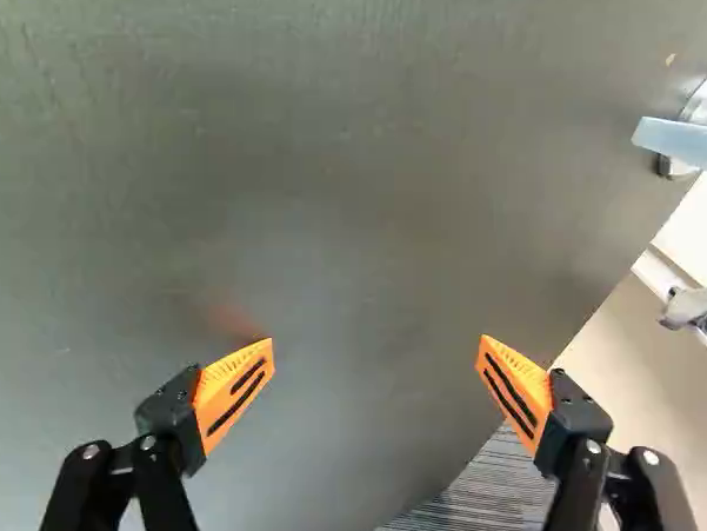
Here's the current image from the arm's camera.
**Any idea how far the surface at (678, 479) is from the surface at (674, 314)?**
64.6 cm

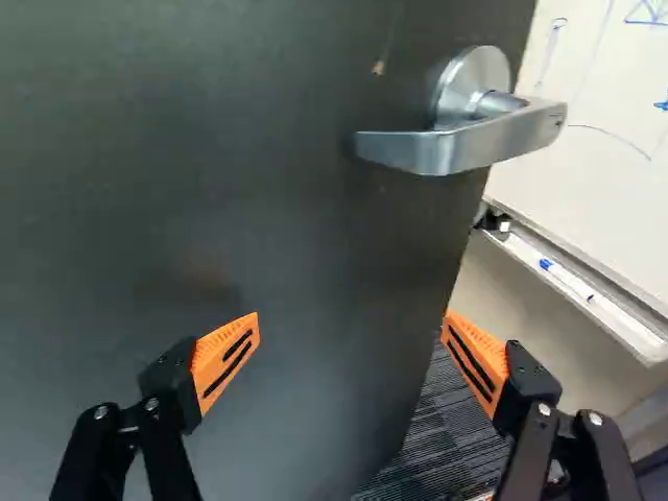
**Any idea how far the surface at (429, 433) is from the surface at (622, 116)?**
98.6 cm

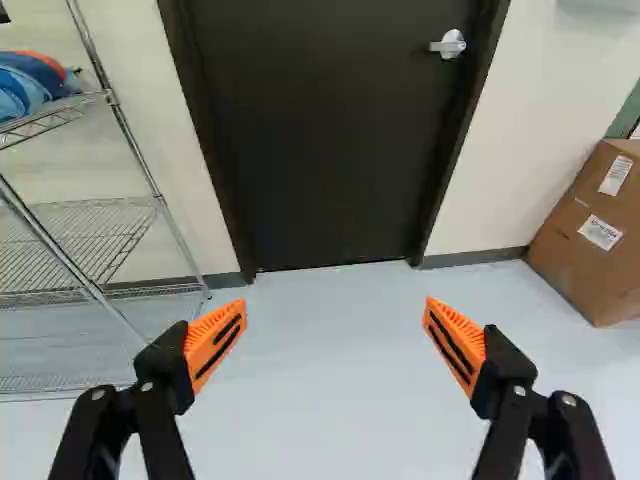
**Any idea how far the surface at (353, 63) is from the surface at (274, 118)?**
32.1 cm

